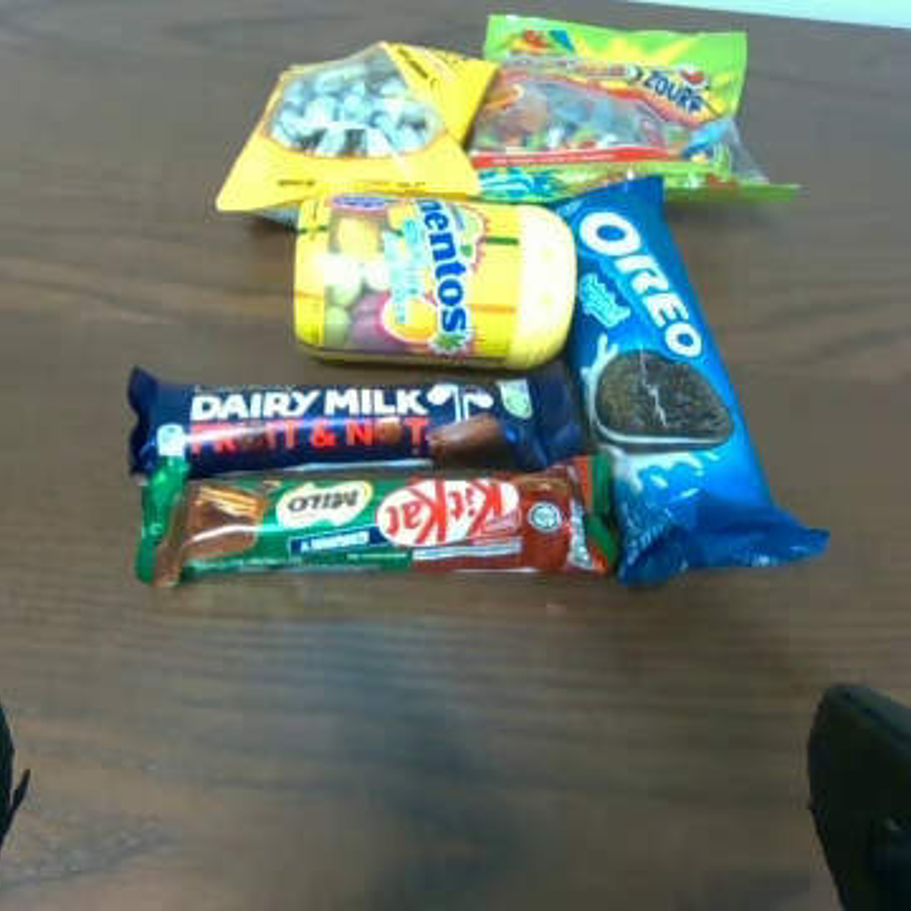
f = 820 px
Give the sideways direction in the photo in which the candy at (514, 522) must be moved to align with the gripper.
left
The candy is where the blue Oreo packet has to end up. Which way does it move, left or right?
left
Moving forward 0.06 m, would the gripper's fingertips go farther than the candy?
No.
